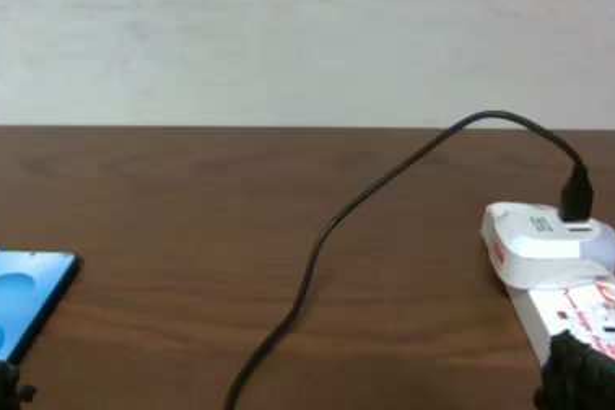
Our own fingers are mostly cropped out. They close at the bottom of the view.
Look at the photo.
The gripper must shift which way to line up with the strip at (x=580, y=295), left or right?
(A) left
(B) right
Answer:
B
How far should the end effector advance along its axis to be level with the strip at (x=580, y=295)?
(A) 18.9 centimeters
(B) 11.4 centimeters
Answer:
A
